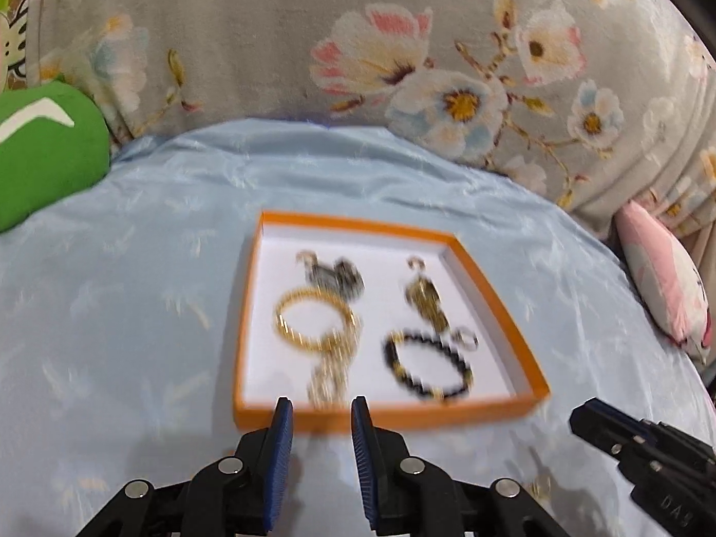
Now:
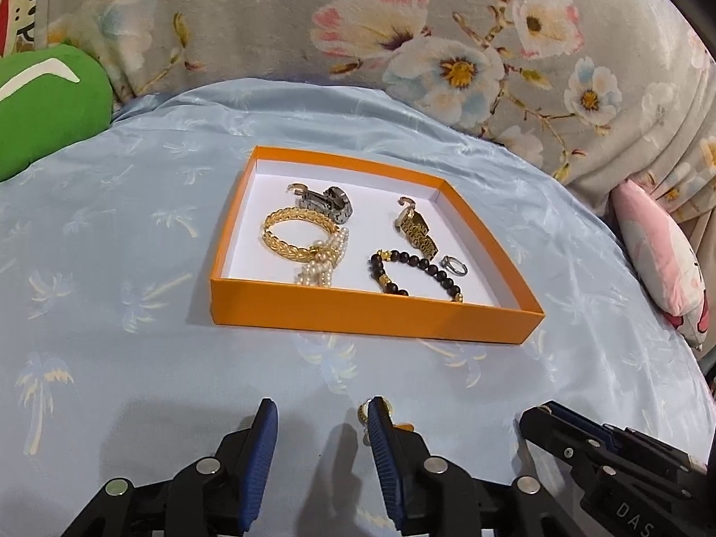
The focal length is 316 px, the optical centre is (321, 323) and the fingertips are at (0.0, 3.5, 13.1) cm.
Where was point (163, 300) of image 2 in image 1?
[184, 405]
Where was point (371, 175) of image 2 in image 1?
[379, 236]
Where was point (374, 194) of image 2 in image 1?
[383, 256]
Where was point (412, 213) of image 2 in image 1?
[423, 284]
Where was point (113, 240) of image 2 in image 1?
[124, 328]
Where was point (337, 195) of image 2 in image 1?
[347, 269]
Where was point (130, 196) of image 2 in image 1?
[136, 267]
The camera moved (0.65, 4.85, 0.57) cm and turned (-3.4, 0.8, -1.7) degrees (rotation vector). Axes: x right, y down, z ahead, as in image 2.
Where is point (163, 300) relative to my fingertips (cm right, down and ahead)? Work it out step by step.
Same point in image 1: (184, 405)
Lens distortion: too large to triangulate
Depth ~ 16.3 cm
Right of the camera ~ -9.0 cm
Down from the camera ~ -1.3 cm
From the fingertips = (right, down, depth) - fingertips = (-9.0, -1.3, 16.3) - (0.0, 3.5, 13.1) = (-9.0, -4.8, 3.2) cm
Between the fingers? no
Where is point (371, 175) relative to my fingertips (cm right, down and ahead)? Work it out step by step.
Same point in image 1: (379, 236)
Lens distortion: too large to triangulate
Depth ~ 30.0 cm
Right of the camera ~ 5.2 cm
Down from the camera ~ -15.4 cm
From the fingertips = (right, down, depth) - fingertips = (5.2, -15.4, 30.0) - (0.0, 3.5, 13.1) = (5.2, -18.9, 16.9) cm
Between the fingers? no
